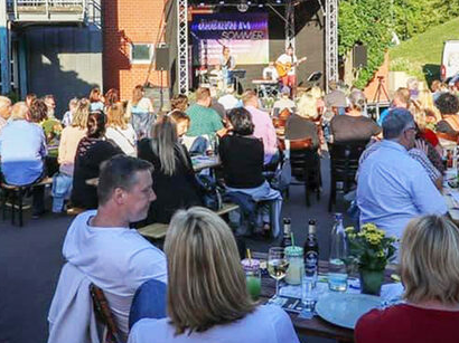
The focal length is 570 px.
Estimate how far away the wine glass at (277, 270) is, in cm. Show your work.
Edge pixels: (274, 246), (277, 294)
Real size ≈ 23.7 cm
Size in pixels = sqrt((277 - 274)^2 + (294 - 246)^2) = 48 px
Distance from the camera = focal length * real size / size in pixels = 570 * 23.7 / 48 = 281.4 cm
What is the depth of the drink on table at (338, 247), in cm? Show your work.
Edge pixels: (337, 213), (337, 291)
Real size ≈ 39.2 cm
Size in pixels = 291 - 213 = 78 px
Distance from the camera = focal length * real size / size in pixels = 570 * 39.2 / 78 = 286.5 cm
